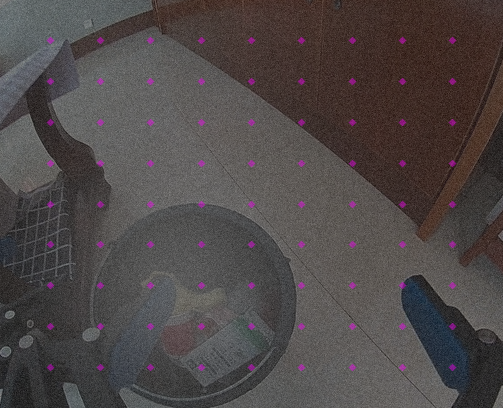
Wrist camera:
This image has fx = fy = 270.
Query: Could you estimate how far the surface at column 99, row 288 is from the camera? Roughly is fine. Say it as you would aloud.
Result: twenty-nine centimetres
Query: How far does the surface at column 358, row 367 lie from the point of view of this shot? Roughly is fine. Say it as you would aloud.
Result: thirty-nine centimetres
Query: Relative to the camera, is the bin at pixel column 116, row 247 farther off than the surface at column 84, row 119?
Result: nope
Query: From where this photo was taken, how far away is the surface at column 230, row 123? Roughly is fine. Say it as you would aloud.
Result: eighty-seven centimetres
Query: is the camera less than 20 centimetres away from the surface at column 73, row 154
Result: nope
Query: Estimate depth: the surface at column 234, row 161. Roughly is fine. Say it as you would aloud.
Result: seventy-five centimetres
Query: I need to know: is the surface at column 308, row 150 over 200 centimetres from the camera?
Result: nope
